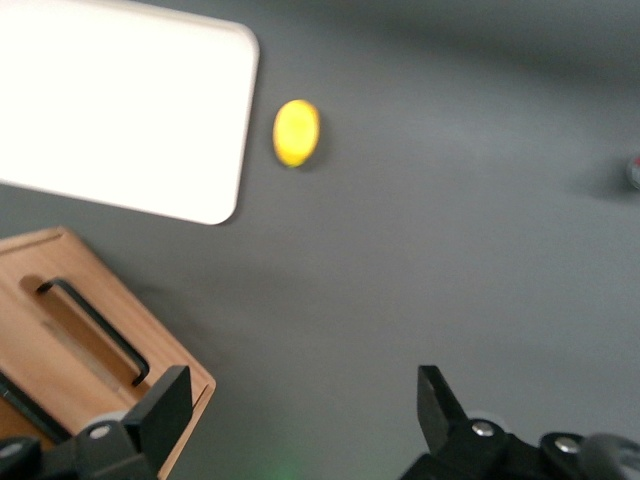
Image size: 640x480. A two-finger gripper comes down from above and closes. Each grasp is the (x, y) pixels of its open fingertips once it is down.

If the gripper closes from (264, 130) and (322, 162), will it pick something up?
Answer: Yes

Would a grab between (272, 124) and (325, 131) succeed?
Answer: Yes

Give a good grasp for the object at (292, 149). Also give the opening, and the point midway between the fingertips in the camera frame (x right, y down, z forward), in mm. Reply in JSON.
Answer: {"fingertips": [[271, 134], [325, 135]], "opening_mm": 74, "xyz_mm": [-35, -144, 523]}

